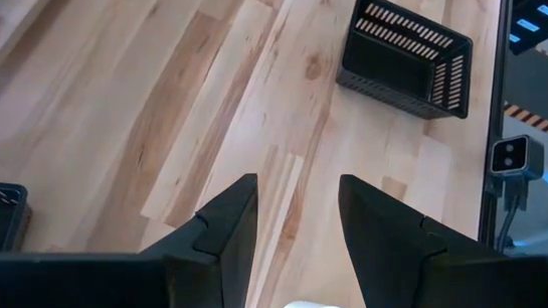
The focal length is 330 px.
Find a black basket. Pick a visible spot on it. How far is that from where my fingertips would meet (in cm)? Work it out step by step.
Where the fingertips would meet: at (305, 191), depth ≈ 11.0 cm
Black basket: at (405, 66), depth ≈ 42.6 cm
Ahead = object depth − fingertip depth = 42.6 − 11.0 = 31.6 cm
Right of the fingertips ≈ 16.1 cm
Down from the fingertips ≈ -10.7 cm
Distance = √(ahead² + right² + down²) = √(31.6² + 16.1² + (-10.7)²) = 37.0 cm
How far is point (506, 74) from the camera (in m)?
0.467
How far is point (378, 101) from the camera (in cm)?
40.1
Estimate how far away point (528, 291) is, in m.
0.038
